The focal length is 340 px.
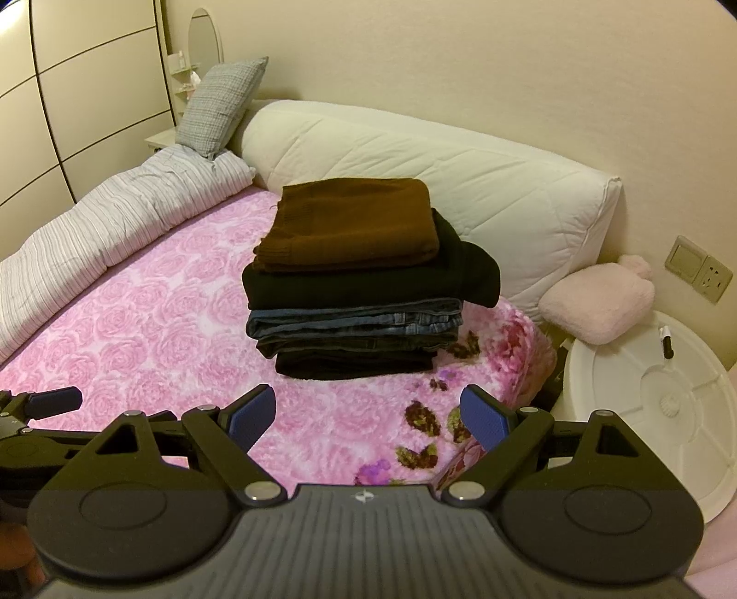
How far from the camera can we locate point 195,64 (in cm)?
132.9

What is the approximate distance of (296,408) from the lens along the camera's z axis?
20.36 inches

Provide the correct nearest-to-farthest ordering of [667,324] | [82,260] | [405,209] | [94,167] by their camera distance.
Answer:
[405,209]
[667,324]
[82,260]
[94,167]

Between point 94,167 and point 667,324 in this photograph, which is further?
point 94,167

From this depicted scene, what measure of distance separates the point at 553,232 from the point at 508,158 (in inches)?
6.67

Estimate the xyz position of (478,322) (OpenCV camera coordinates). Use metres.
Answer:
(0.194, 0.009, 0.598)

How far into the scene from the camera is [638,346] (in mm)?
538

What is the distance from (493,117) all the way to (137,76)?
214.1cm

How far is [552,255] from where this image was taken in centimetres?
57.8

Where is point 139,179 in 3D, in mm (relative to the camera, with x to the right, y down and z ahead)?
(-785, -472, 926)

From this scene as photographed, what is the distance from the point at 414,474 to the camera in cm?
43.5

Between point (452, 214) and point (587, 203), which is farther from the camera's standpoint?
point (452, 214)

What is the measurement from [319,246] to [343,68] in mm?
787

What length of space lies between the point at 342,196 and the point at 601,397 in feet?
1.812

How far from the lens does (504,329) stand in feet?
1.929

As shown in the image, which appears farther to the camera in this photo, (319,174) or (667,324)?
(319,174)

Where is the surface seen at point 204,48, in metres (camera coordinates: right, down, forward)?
(-0.845, -1.378, 1.222)

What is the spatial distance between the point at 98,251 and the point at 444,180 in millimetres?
946

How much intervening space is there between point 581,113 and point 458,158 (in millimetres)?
296

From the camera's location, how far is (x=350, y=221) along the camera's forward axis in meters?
0.503

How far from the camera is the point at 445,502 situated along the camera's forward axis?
56 mm

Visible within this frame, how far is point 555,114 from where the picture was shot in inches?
22.22

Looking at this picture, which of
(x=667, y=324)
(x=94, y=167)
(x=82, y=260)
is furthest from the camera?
(x=94, y=167)
